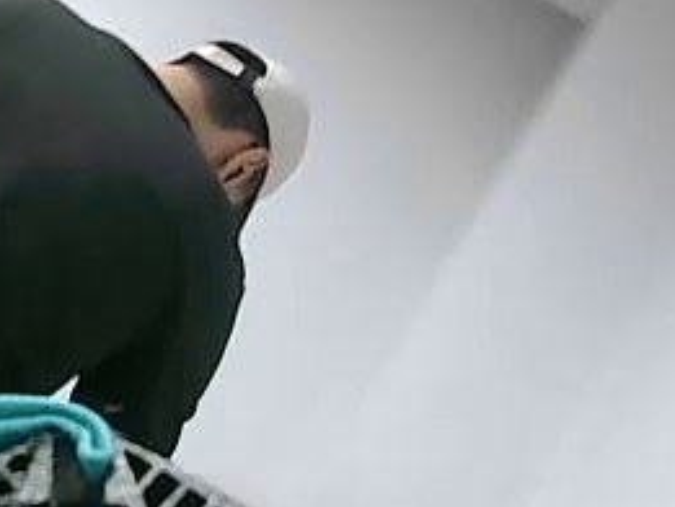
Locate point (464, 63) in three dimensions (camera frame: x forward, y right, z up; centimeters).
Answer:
(253.1, 26.2, 39.9)

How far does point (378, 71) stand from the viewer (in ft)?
8.24

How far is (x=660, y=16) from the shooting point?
91.02 inches

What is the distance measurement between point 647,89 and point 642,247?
31.8cm

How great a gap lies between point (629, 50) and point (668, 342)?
2.034 ft

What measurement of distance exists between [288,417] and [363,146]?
1.935 feet

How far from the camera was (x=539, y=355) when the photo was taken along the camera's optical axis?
2030 millimetres

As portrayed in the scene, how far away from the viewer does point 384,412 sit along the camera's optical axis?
1995 mm

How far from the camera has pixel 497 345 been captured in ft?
6.68

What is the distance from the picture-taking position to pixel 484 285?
2.08 m

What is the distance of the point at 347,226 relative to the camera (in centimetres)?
239.0

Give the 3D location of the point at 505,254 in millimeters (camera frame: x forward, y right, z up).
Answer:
(2106, 288, -2)

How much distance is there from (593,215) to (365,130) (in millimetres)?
538

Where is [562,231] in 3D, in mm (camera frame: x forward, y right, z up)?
(2124, 386, 38)

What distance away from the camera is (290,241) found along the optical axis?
93.35 inches

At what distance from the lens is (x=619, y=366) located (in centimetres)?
202.7
